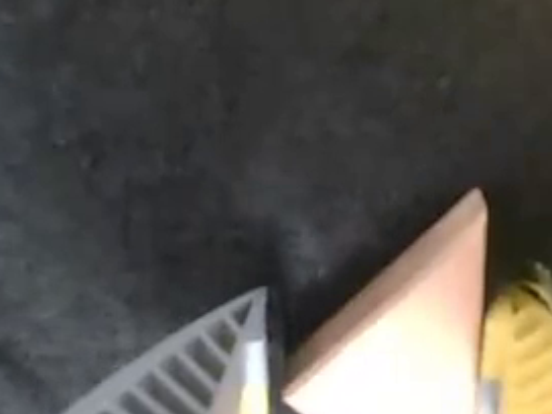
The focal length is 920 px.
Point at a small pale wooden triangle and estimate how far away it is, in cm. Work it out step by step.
Location: (396, 402)
Opposite edges: (297, 354), (477, 364)
Size in pixels = √((477 − 297)² + (364 − 354)²) = 180 px
Real size ≈ 2.3 cm
Depth = focal length × real size ÷ size in pixels = 920 × 2.3 ÷ 180 = 11.8 cm
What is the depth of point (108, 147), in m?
0.11
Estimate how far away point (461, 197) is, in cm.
11.1
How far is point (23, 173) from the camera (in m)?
0.11
